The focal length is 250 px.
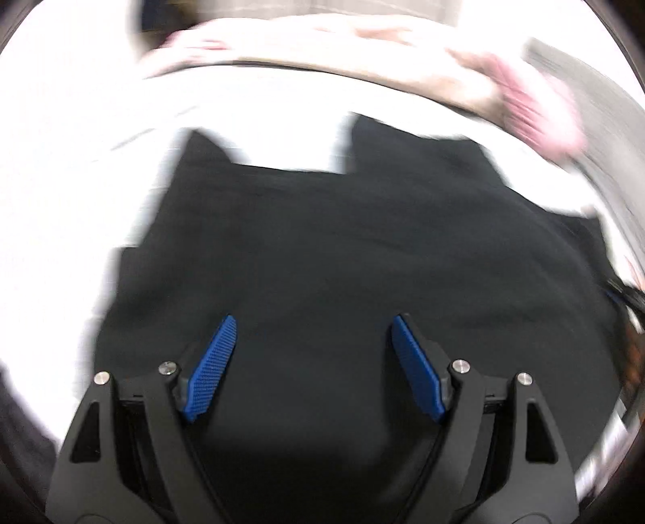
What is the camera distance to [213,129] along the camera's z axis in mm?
271

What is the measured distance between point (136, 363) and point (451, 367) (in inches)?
6.02

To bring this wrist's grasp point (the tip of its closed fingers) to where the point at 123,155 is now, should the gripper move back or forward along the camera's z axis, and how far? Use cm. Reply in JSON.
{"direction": "forward", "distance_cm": 10.4}

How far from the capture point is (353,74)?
514 mm

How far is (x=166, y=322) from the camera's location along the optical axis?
0.122 m

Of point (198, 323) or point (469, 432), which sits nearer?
point (469, 432)

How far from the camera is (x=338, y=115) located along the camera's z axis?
0.326 metres

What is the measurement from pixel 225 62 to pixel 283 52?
17.7 cm

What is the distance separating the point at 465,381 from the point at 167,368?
104mm

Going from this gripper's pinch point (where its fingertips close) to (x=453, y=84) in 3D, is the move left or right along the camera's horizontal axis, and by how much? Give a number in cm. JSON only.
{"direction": "right", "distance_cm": 37.6}

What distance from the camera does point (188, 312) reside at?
0.129 meters

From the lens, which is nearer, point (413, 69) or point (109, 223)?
point (109, 223)

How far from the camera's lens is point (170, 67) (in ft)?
1.651

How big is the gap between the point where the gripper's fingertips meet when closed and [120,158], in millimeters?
319

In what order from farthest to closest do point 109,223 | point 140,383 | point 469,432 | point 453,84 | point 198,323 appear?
point 453,84, point 109,223, point 198,323, point 140,383, point 469,432

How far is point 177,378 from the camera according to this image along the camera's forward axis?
69 millimetres

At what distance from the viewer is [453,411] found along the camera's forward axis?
0.055 meters

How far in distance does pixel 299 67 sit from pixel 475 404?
0.731 metres

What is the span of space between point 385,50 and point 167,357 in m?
0.777

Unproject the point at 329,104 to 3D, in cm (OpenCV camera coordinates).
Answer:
(2.3, -25.4, 35.7)

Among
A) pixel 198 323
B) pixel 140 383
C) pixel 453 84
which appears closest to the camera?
pixel 140 383

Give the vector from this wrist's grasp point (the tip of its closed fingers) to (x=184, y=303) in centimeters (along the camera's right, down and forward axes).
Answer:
(-7.8, -0.8, 0.1)

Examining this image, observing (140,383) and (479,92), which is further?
(479,92)

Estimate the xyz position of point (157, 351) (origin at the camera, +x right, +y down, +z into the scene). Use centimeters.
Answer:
(-8.7, 5.1, 11.0)

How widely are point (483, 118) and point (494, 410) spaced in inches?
30.68

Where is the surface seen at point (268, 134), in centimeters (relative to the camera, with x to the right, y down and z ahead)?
(-5.7, -14.9, 27.1)

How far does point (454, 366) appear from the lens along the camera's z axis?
0.074 m
